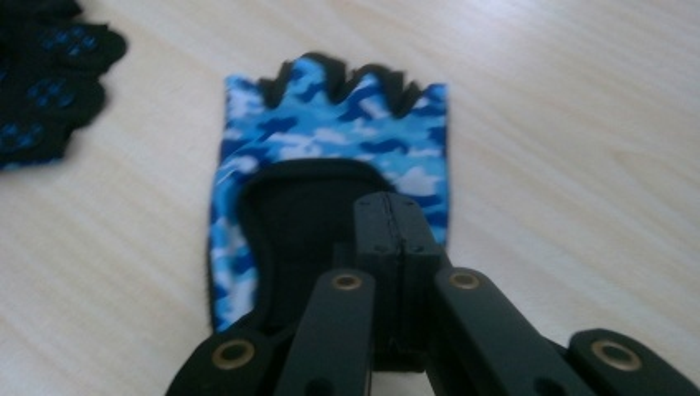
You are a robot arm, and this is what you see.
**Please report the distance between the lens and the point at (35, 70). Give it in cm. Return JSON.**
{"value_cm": 14.5}

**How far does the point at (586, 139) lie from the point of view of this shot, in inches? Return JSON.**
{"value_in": 6.1}

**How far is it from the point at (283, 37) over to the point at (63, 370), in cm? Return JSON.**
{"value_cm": 15.3}

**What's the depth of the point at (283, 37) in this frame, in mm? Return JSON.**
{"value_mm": 165}

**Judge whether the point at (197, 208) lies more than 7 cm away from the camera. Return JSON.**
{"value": true}

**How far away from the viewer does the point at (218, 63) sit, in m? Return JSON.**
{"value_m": 0.159}

